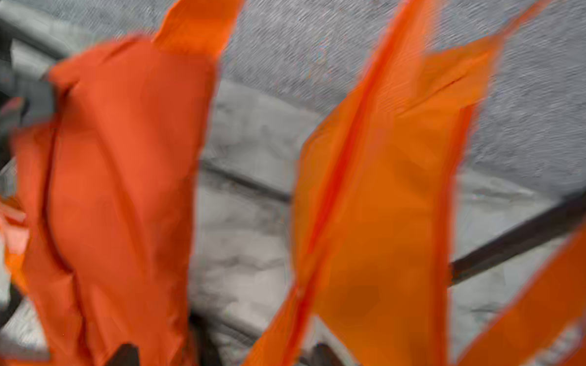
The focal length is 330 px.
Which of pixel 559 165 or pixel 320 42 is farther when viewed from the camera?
pixel 559 165

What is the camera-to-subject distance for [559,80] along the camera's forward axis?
52.5cm

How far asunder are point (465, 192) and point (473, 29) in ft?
0.745

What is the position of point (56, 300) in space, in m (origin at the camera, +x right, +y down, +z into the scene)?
(-0.152, 0.071, 0.186)

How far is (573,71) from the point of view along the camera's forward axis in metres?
0.513

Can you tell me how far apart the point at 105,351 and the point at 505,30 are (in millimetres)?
573

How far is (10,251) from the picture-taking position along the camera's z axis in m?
0.335

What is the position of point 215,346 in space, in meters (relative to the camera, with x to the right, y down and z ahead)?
(-0.090, 0.172, 0.363)

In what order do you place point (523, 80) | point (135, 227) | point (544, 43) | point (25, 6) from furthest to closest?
point (25, 6)
point (523, 80)
point (544, 43)
point (135, 227)

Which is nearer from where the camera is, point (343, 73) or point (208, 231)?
point (208, 231)

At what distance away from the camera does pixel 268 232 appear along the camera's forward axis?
18.47 inches

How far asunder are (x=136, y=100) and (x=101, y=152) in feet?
0.103

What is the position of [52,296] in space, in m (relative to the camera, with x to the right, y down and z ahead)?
(-0.154, 0.069, 0.185)

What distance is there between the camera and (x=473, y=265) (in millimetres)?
308

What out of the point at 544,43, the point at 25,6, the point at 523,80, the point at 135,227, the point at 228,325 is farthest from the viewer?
the point at 25,6

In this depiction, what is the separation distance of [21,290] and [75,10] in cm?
55.4

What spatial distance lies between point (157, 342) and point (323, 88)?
505mm

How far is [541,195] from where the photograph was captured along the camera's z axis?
622 millimetres

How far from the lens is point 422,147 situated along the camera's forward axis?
26.2cm

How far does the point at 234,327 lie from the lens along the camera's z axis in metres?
0.389

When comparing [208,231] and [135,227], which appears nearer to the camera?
[135,227]

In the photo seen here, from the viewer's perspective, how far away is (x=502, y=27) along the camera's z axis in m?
0.493

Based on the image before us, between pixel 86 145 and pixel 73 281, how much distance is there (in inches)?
3.58
